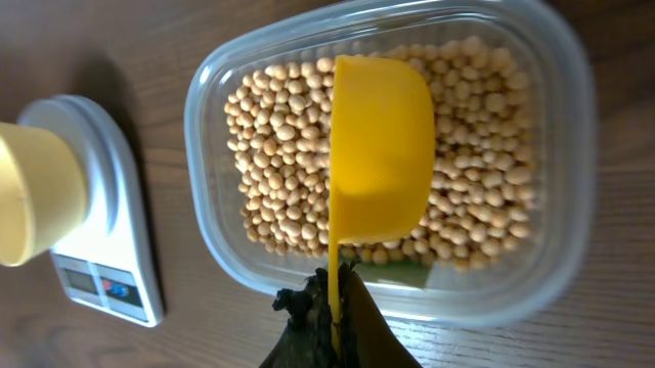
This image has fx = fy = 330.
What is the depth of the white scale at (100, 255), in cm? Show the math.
True span ≈ 21.9 cm
Edge pixels: (65, 95), (119, 316)
Span in pixels = √((119 - 65)² + (316 - 95)²) = 228 px
Depth = focal length × true span / span in pixels = 330 × 21.9 / 228 = 31.7 cm
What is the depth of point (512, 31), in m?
0.104
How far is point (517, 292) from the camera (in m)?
0.110
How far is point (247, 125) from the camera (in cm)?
16.5
